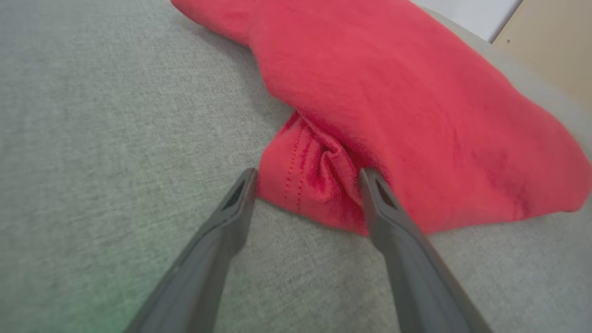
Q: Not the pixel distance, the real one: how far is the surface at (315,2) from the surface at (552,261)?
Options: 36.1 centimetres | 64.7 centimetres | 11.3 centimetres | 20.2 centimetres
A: 20.2 centimetres
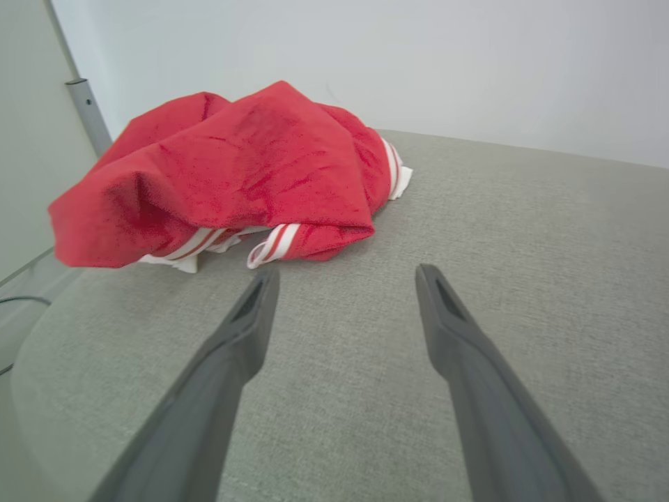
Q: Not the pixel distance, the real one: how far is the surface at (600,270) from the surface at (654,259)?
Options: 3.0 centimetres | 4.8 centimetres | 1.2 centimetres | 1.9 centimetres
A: 4.8 centimetres
